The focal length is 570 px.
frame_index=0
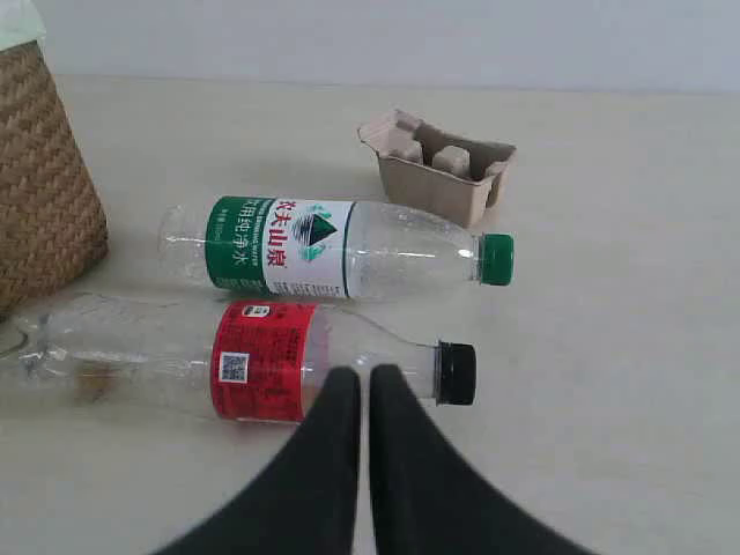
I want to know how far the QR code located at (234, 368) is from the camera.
From the lens, the QR code located at (234, 368) is about 11.0 inches away.
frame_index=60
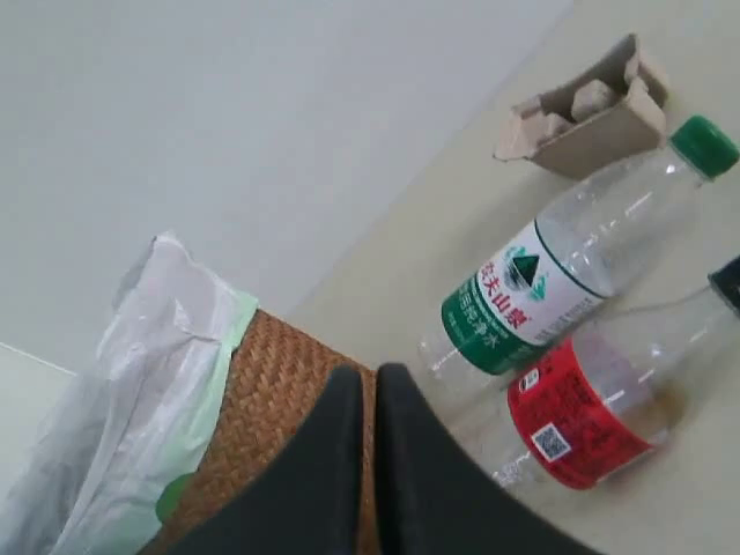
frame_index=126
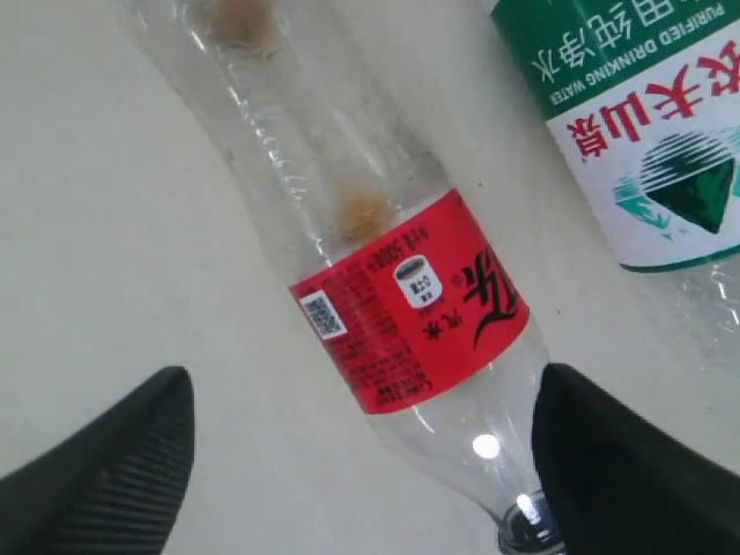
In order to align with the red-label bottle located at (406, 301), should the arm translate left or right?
To grasp the red-label bottle located at (406, 301), the jaws have to slide right.
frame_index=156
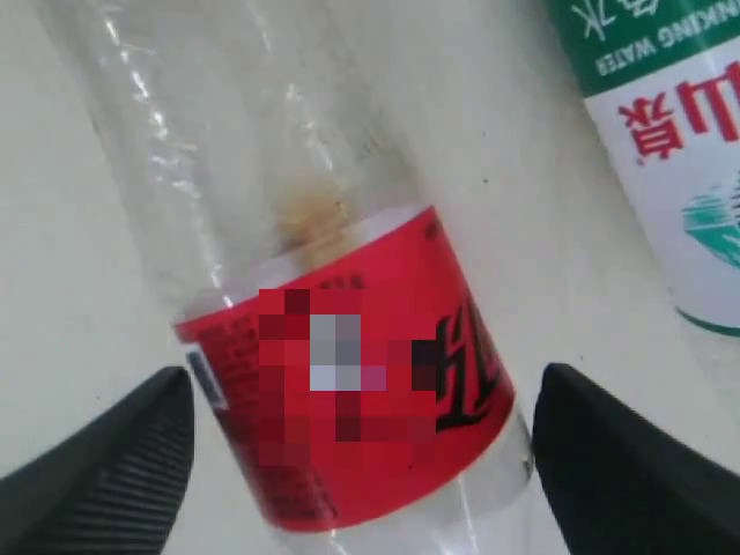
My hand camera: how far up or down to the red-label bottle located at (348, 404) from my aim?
In tool coordinates, the vertical delta from the gripper's pointing axis to the red-label bottle located at (348, 404) is 0.5 inches up.
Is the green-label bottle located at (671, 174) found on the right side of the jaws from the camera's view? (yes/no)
Yes
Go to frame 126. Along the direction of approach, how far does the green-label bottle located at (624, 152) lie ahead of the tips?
The fingertips would draw level with the green-label bottle located at (624, 152) after a forward move of 2.2 inches.
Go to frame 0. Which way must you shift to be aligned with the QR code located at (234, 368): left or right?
To line up with the QR code located at (234, 368), the gripper must shift left.
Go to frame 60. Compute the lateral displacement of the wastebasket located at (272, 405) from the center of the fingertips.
To line the gripper up with the wastebasket located at (272, 405), it needs to move 2.5 inches to the left.
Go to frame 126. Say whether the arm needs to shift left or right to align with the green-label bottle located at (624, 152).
In the photo, the green-label bottle located at (624, 152) is found to the right of the gripper.
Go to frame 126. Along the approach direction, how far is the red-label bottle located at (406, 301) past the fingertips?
Counting only the direction the gripper points, the red-label bottle located at (406, 301) is ahead of the jaw tips by 1.6 inches.
